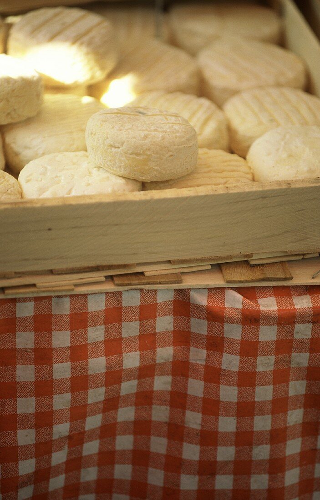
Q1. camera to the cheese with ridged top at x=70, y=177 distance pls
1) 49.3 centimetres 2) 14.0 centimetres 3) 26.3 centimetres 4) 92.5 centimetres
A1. 1)

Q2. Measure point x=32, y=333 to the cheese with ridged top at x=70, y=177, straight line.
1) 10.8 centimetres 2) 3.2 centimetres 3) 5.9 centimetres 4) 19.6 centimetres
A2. 1)

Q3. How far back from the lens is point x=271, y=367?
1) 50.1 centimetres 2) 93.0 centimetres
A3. 1)

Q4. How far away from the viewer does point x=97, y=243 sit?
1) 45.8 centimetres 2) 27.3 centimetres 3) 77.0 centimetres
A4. 1)

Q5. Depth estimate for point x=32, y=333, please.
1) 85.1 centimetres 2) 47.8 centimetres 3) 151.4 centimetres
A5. 2)

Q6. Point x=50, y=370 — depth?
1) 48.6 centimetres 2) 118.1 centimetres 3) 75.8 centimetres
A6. 1)

